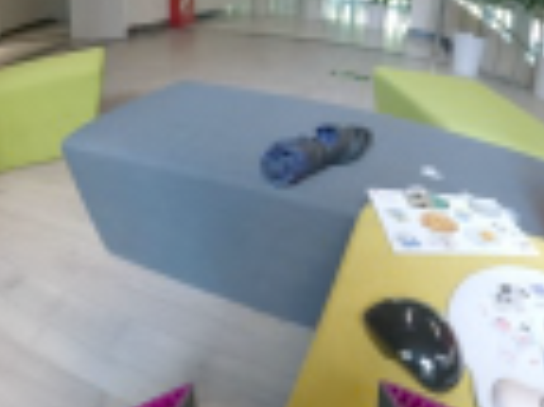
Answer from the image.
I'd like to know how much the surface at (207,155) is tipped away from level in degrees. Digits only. 3
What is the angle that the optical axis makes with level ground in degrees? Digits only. 30
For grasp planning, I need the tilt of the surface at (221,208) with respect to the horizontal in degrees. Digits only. 79
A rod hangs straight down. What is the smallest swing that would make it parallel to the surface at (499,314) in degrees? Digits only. 88
